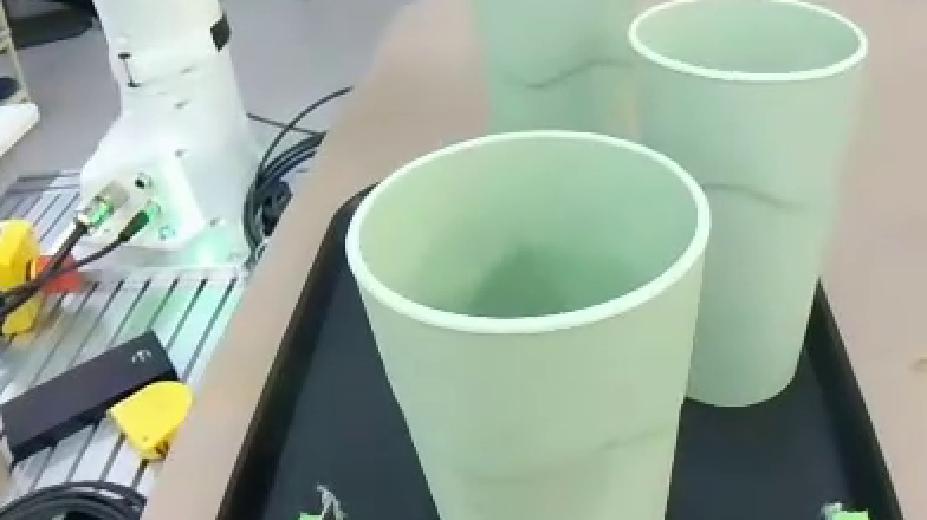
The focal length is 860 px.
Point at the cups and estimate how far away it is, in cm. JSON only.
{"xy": [535, 391], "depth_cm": 18.3}
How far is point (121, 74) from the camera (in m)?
0.670
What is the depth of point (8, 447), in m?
0.540
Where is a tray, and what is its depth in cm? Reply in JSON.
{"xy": [282, 488], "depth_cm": 33.7}
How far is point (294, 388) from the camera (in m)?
0.381
